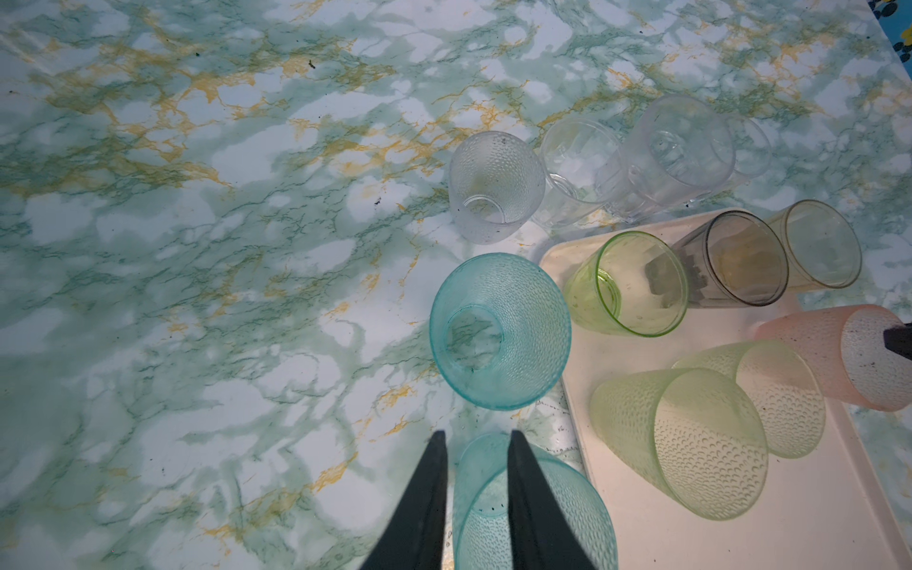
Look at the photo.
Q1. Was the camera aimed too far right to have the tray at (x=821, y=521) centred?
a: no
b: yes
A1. a: no

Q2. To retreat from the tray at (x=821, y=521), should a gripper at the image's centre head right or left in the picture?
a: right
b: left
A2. b: left

